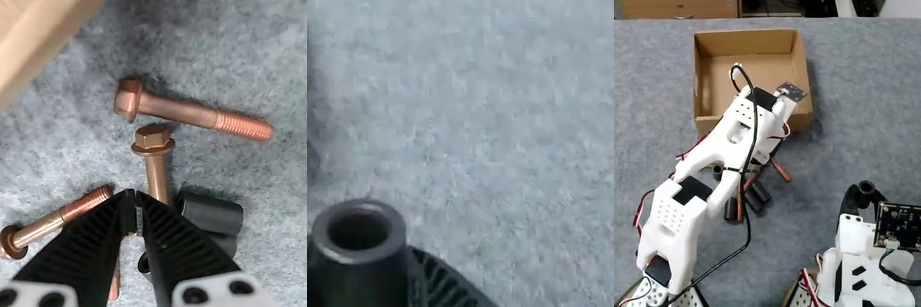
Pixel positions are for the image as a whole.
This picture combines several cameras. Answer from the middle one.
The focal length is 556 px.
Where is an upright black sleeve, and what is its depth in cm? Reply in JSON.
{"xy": [360, 277], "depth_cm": 11.4}
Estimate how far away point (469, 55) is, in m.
0.429
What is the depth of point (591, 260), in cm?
32.4
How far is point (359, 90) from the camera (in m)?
0.397
